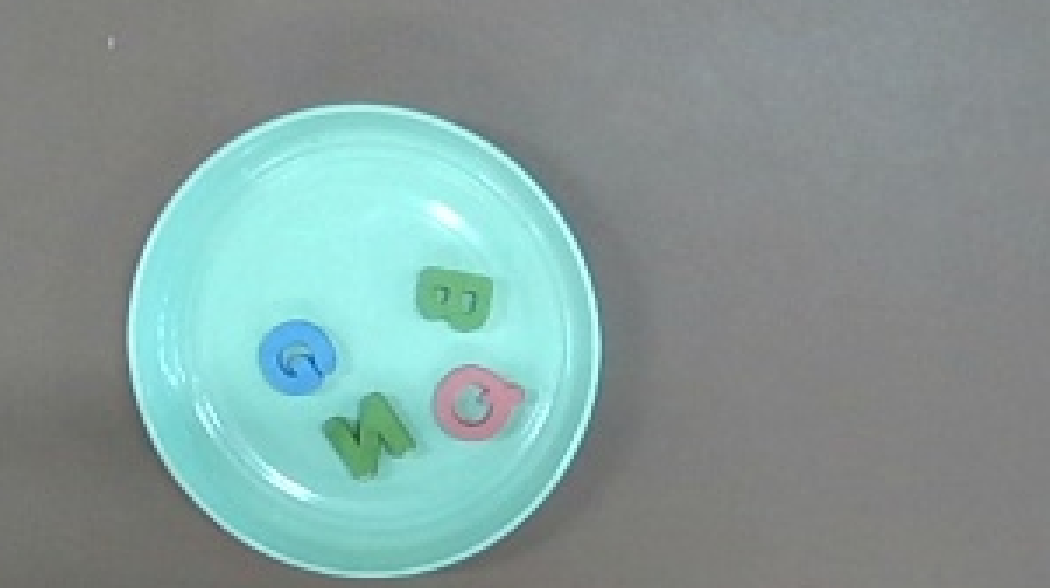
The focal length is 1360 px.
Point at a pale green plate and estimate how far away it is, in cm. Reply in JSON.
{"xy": [208, 432], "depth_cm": 58.9}
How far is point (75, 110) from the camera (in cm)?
57.3
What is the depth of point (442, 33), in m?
0.56
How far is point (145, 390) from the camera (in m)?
0.57
